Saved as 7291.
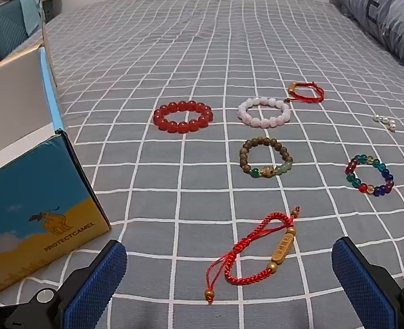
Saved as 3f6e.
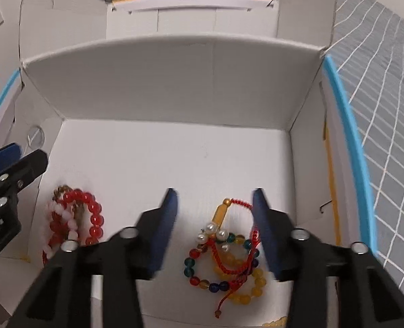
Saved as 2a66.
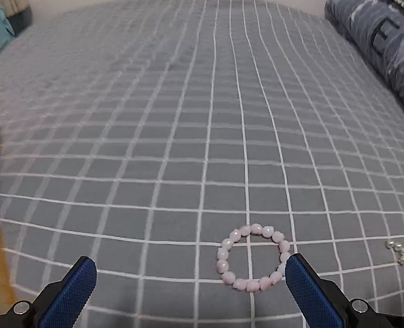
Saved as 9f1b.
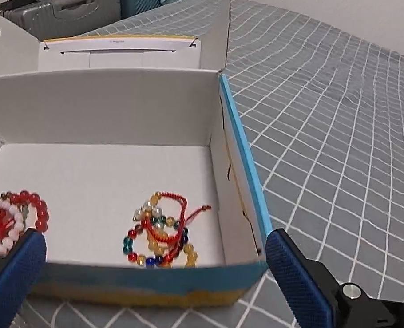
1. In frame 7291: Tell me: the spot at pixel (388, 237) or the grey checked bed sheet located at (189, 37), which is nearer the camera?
the spot at pixel (388, 237)
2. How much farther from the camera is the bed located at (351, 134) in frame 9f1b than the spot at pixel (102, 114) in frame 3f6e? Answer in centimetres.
25.8 cm
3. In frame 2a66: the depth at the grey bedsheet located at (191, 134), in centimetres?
roughly 32.6 cm
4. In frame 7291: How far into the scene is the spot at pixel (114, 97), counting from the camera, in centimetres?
roughly 39.0 cm
